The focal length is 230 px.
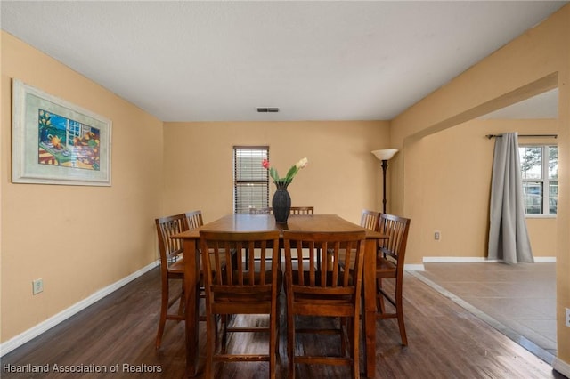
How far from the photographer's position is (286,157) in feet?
13.2

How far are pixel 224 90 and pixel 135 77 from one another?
91 centimetres

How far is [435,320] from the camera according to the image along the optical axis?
219cm

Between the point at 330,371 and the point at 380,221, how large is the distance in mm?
1328

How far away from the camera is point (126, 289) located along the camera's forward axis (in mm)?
2881

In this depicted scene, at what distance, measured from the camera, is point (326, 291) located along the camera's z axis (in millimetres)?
1376

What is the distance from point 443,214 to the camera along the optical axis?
397cm

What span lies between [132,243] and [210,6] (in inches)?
120

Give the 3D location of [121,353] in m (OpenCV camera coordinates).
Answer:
(-1.21, 1.22, 1.74)

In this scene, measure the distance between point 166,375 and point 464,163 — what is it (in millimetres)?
4813

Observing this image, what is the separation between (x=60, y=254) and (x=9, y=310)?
52 cm

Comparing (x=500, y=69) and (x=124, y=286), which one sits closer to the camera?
(x=500, y=69)

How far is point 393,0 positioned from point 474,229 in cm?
403

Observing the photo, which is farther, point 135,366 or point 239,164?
point 239,164

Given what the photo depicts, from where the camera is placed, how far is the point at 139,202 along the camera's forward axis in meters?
3.40

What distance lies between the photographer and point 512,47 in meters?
1.85

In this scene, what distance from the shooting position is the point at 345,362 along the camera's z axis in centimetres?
138

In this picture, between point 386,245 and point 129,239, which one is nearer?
point 386,245

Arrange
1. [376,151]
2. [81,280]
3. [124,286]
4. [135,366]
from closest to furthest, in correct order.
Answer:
[135,366]
[81,280]
[124,286]
[376,151]

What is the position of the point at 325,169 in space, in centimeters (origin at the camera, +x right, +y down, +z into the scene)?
(70, -35, 404)

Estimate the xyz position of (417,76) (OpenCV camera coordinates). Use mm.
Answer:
(1360, -1168, 2408)

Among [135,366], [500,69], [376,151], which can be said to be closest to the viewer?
[135,366]

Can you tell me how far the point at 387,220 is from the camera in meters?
2.17
